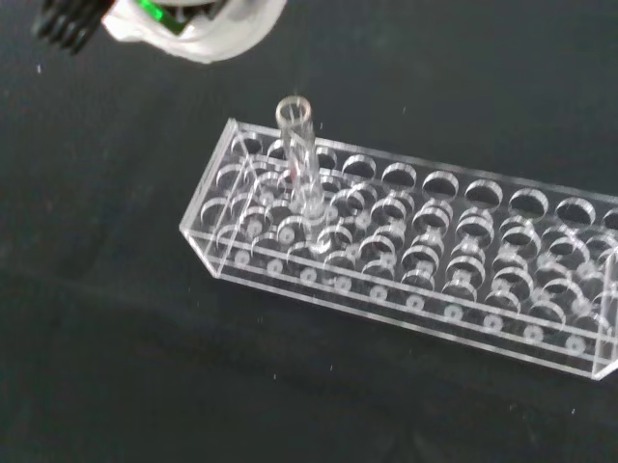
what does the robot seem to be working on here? handling lab glassware
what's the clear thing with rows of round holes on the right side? a clear plastic test tube rack
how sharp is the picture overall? it's a bit soft and blurry, especially the part of the gripper at the top.
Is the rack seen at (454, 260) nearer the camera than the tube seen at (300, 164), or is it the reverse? The tube
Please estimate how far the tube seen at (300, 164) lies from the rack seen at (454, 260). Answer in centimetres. 13.6 cm
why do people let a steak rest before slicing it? resting helps the meat hold onto its juices when it's cut.
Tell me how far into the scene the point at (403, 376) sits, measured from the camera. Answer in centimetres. 35.6 cm
